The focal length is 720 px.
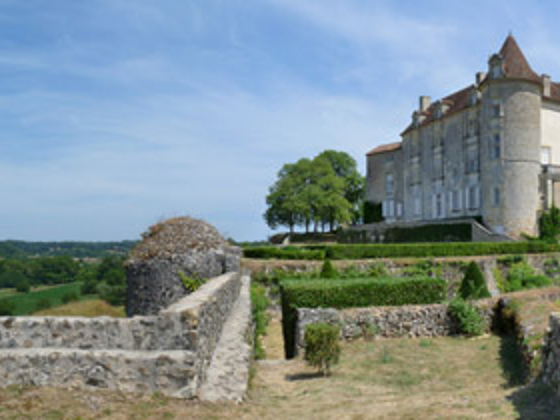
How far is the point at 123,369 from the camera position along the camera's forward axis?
784 cm

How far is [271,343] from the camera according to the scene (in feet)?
53.5

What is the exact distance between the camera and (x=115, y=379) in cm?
781

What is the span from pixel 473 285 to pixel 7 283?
48.6 m

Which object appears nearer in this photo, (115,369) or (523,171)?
(115,369)

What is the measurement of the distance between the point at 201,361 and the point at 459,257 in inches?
829

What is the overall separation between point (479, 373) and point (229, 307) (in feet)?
17.5

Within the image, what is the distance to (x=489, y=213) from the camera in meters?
41.4

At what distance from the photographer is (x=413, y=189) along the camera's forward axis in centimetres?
5257

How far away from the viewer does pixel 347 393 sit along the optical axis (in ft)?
31.7

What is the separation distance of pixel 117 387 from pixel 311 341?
367cm

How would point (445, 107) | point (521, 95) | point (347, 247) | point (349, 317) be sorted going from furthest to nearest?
point (445, 107) → point (521, 95) → point (347, 247) → point (349, 317)

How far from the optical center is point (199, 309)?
29.4 feet

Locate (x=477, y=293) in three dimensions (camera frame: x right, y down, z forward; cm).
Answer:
(540, 228, 1906)

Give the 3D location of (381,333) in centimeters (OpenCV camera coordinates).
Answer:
(192, 231, 1336)

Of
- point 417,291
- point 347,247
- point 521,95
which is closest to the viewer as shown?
point 417,291

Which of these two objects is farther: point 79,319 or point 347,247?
point 347,247

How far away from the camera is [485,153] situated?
42.2 meters

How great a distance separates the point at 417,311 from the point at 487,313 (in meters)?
1.41

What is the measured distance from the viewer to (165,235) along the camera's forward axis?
16.8 metres

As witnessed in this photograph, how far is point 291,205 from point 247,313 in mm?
40021

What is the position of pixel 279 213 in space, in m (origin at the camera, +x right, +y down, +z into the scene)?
(0.12, 0.23, 58.74)
